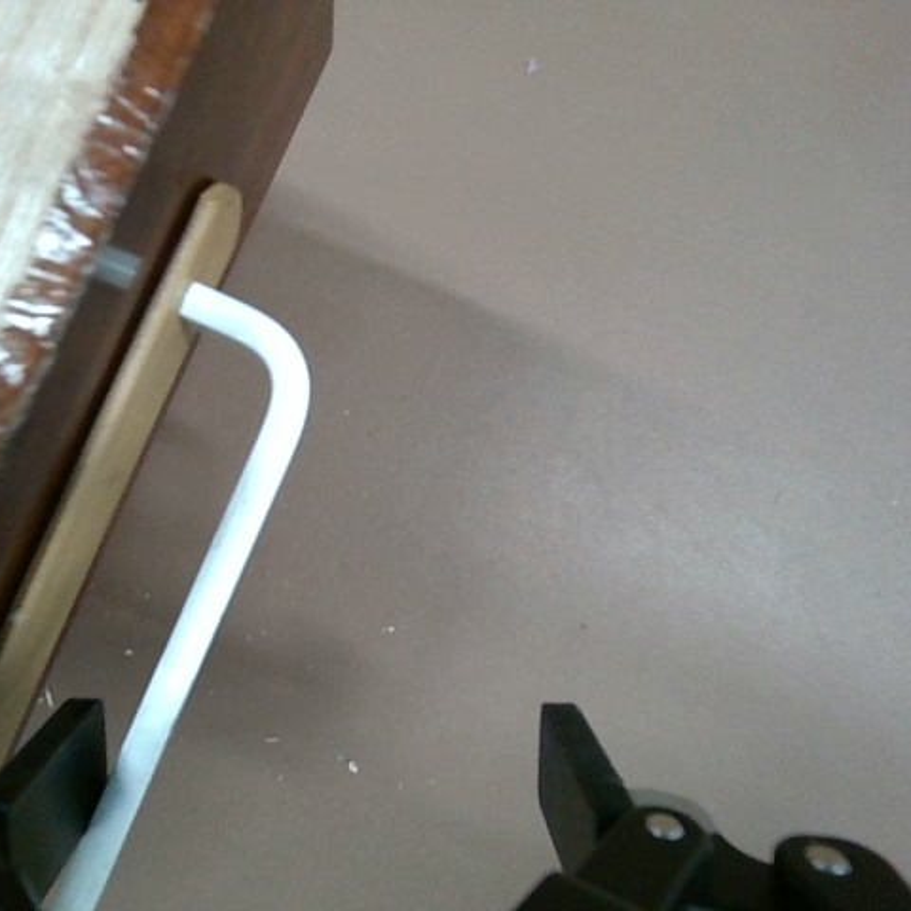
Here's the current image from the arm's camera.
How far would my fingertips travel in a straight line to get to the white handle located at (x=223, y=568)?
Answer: 5.4 cm
